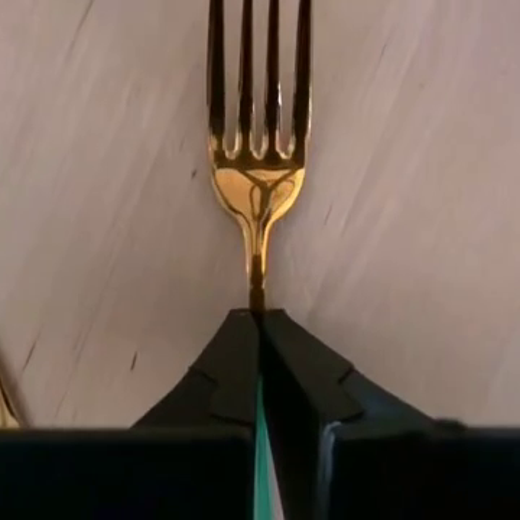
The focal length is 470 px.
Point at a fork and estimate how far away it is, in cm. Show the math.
Location: (257, 168)
Opposite edges: (210, 156), (305, 156)
Size in the image = 305 − 210 = 95 px
Actual size ≈ 2.2 cm
Depth = focal length × actual size / size in the image = 470 × 2.2 / 95 = 10.9 cm
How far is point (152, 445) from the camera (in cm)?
3.5
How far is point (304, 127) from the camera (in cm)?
10.5
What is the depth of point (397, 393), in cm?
11.2
